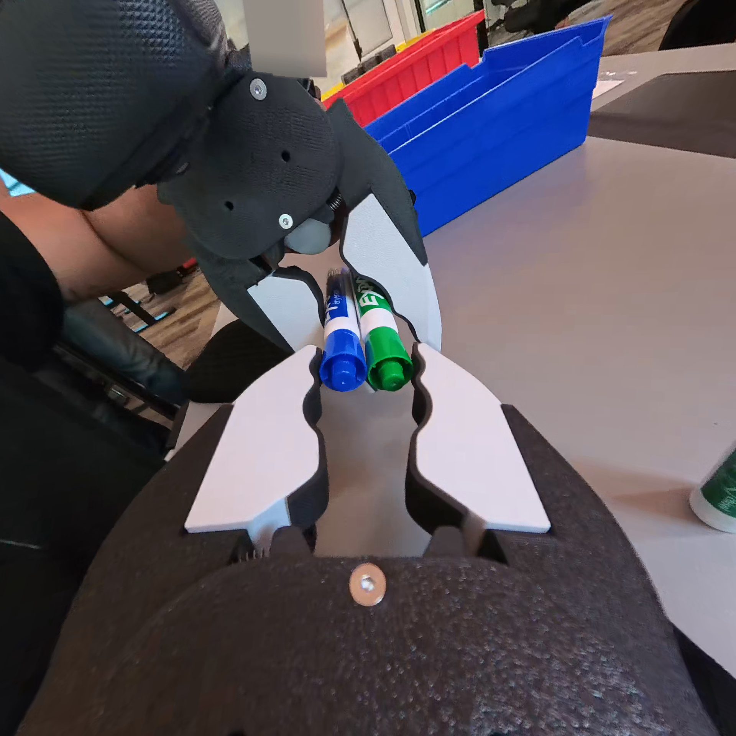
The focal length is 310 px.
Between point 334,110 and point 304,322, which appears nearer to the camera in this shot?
point 334,110

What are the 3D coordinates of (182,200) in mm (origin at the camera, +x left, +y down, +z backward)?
(75, -67, -124)

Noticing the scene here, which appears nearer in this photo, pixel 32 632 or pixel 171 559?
pixel 171 559

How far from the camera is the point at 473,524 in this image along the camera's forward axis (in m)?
0.06

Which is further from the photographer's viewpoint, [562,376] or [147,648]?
[562,376]

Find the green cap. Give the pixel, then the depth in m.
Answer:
(384, 354), 0.117 m

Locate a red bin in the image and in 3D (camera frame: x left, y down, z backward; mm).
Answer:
(418, 55), at (-96, -594, -588)

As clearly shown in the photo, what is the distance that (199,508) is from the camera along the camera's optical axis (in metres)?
0.07

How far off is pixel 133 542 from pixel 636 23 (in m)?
4.96

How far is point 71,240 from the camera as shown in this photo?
0.925 feet

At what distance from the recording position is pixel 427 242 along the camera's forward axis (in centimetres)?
36.8

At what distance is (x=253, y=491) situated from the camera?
0.07 metres

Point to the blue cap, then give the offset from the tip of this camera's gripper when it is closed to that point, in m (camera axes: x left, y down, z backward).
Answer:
[342, 358], offset (0.009, 0.005, 0.028)

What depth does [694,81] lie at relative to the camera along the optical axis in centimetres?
35.0

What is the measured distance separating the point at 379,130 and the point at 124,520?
1.824 ft

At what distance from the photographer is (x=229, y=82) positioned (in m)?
0.11

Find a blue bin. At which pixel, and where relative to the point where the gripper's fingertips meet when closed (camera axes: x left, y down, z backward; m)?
(498, 119), offset (-0.132, -0.242, -0.167)

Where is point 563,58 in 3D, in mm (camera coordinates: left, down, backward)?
(-185, -293, -293)

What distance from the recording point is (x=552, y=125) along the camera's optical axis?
0.33 m

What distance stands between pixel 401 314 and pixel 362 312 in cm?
2.2

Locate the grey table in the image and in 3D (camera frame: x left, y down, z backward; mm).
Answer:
[557, 278], at (-151, -71, -245)

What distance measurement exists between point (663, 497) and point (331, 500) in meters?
0.17
